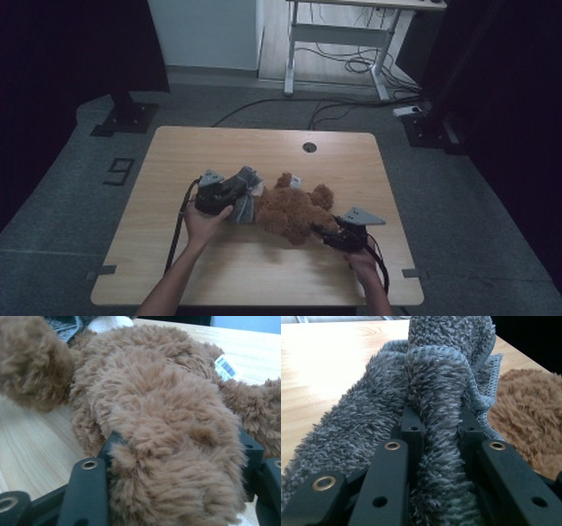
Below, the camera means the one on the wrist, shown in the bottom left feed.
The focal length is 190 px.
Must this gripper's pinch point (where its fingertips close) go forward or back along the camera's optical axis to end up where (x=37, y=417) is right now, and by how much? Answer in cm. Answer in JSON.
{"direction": "forward", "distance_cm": 17.8}

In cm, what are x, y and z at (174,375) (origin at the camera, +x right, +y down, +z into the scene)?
(1.7, -2.3, 9.5)

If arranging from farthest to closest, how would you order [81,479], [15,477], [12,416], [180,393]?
[12,416] > [15,477] > [180,393] > [81,479]

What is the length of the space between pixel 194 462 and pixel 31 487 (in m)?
0.183

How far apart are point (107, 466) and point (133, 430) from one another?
0.056ft

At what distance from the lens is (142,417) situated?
8.1cm

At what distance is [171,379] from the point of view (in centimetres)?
9.4

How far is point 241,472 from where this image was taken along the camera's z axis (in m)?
0.072

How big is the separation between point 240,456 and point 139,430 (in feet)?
0.131

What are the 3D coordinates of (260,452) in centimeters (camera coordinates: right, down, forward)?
(4.6, 1.2, 6.9)

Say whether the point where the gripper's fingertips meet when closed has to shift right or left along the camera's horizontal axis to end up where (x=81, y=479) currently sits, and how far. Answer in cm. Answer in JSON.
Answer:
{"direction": "left", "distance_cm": 3.8}

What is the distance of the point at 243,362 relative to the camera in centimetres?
30.6

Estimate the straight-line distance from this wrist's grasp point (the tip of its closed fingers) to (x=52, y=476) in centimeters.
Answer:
14.5

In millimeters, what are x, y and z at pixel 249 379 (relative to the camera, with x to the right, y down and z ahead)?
(160, -61, 265)

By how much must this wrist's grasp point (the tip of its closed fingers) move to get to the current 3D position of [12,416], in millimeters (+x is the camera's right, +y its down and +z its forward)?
(-210, -14, 193)

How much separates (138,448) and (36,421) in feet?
0.837

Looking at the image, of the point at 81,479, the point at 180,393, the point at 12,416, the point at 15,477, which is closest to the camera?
the point at 81,479

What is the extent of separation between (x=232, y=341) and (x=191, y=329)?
0.136 metres

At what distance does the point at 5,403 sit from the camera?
338 mm

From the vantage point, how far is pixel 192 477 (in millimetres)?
66

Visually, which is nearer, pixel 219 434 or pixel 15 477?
pixel 219 434

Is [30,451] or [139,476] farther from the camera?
[30,451]

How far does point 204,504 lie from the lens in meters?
0.063

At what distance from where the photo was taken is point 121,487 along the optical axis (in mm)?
67

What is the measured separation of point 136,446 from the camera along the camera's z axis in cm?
7.2

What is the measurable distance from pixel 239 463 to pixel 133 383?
2.37 inches
